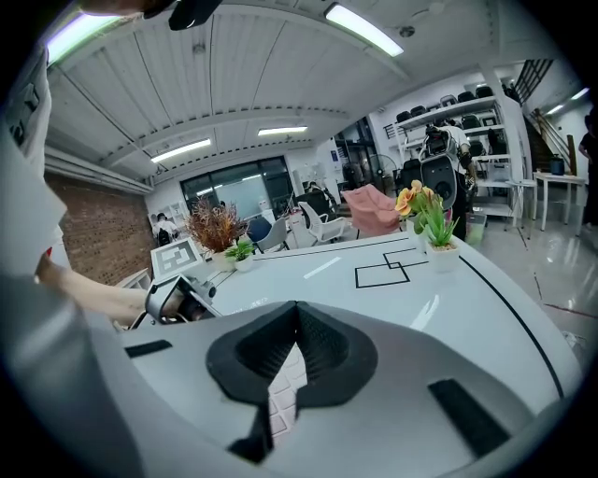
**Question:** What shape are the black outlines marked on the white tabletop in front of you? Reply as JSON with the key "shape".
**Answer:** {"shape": "rectangle"}

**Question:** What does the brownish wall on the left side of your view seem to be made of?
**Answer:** Brick

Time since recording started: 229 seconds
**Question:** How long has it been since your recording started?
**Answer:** It has been 229 seconds since the recording started.

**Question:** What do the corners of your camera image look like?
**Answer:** The corners are dark, as the wide-angle view fades to black around its edges.

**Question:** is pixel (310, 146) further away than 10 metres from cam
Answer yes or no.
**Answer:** no

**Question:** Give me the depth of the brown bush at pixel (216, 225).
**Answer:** 0.42 metres

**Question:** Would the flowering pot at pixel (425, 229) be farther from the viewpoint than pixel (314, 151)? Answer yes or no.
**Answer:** no

